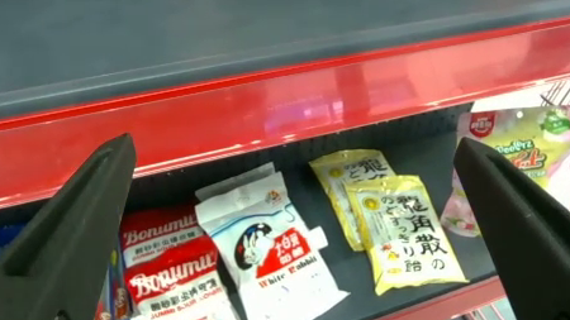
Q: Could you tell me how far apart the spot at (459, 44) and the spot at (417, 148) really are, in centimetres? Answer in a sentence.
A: The spot at (459, 44) and the spot at (417, 148) are 55.6 centimetres apart.
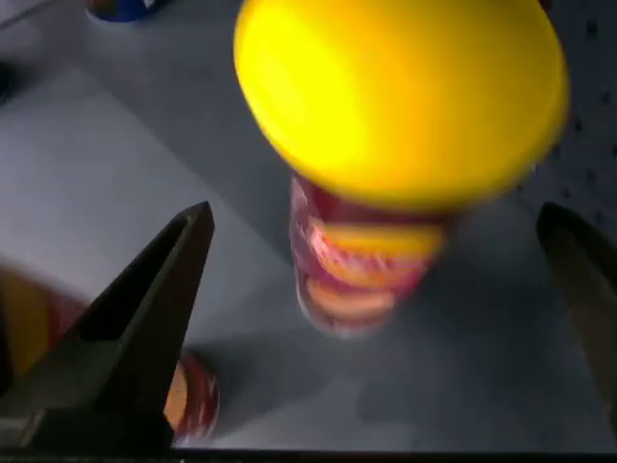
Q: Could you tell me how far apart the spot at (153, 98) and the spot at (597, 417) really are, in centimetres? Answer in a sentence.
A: The spot at (153, 98) and the spot at (597, 417) are 38.8 centimetres apart.
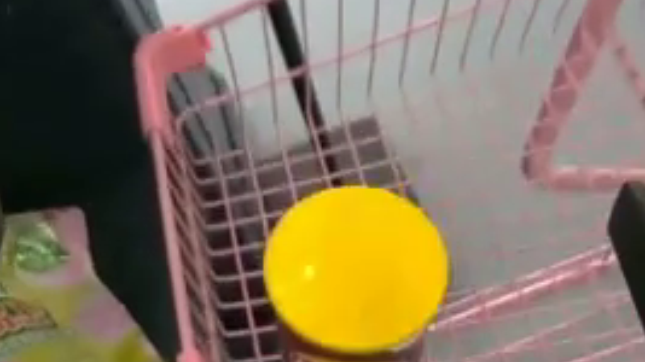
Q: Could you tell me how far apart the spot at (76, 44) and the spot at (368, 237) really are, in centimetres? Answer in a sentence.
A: The spot at (76, 44) and the spot at (368, 237) are 39.9 centimetres apart.
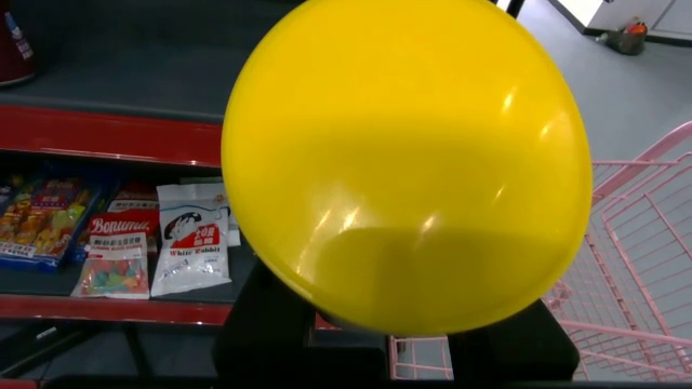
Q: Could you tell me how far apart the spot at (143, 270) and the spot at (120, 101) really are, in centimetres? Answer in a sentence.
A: The spot at (143, 270) and the spot at (120, 101) are 42.3 centimetres apart.
